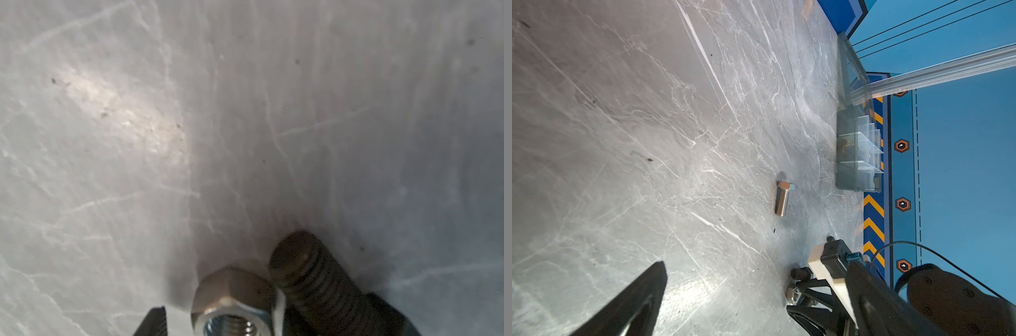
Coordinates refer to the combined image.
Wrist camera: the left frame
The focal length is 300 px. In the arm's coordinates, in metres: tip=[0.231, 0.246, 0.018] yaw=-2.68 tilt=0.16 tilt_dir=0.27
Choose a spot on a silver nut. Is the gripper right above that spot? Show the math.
Silver nut: pixel (234, 321)
Going straight down, the gripper lands at: (221, 324)
Offset right in the picture ≈ 0.004 m
Offset up in the picture ≈ 0.004 m
Picture right, in the arm's axes = (cos(yaw), sin(yaw)) = (cos(-2.68), sin(-2.68)) = (-0.895, -0.445)
Picture up, in the arm's axes = (-sin(yaw), cos(yaw)) = (0.445, -0.895)
Move = offset right * picture right + offset up * picture up = 0.004 * (-0.895, -0.445) + 0.004 * (0.445, -0.895) = (-0.002, -0.005) m
Goal = tip + move = (0.231, 0.246) + (-0.002, -0.005) = (0.229, 0.241) m
Distance to move = sqrt((-0.002)^2 + (-0.005)^2) = 0.005 m
Lined up (within 0.02 m)? 0.005 < 0.02, so yes
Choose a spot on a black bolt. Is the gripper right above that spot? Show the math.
Black bolt: pixel (352, 310)
Going straight down, the gripper lands at: (221, 324)
Offset right in the picture ≈ 0.034 m
Offset up in the picture ≈ 0.021 m
Picture right, in the arm's axes = (cos(yaw), sin(yaw)) = (cos(-2.68), sin(-2.68)) = (-0.895, -0.445)
Picture up, in the arm's axes = (-sin(yaw), cos(yaw)) = (0.445, -0.895)
Move = offset right * picture right + offset up * picture up = 0.034 * (-0.895, -0.445) + 0.021 * (0.445, -0.895) = (-0.021, -0.034) m
Goal = tip + move = (0.231, 0.246) + (-0.021, -0.034) = (0.210, 0.212) m
Distance to move = sqrt((-0.021)^2 + (-0.034)^2) = 0.040 m
Lined up (within 0.02 m)? 0.040 >= 0.02, so no
